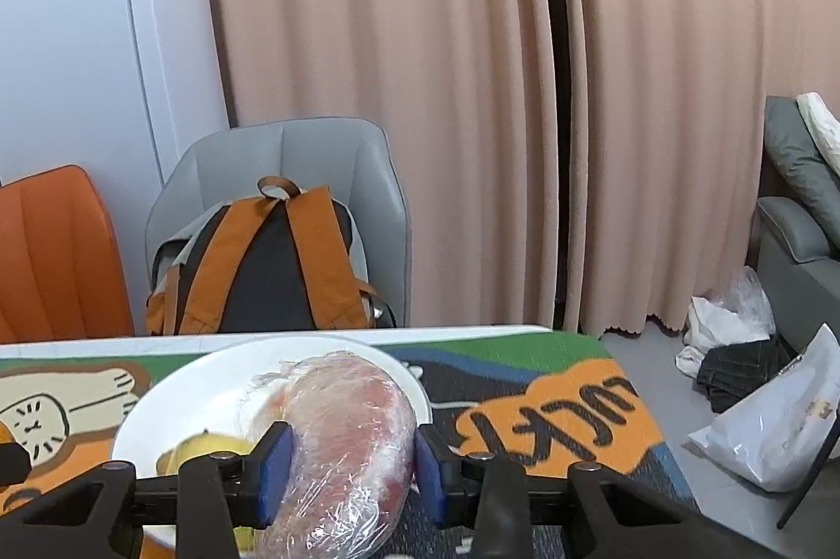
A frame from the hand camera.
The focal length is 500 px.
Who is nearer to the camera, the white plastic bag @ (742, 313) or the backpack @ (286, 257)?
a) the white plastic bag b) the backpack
b)

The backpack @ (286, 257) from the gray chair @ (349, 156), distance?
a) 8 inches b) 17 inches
a)

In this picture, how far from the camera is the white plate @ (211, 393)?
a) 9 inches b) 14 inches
b)

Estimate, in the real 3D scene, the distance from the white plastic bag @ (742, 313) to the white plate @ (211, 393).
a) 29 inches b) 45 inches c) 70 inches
c)

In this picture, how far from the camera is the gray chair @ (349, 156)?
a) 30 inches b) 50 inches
a)

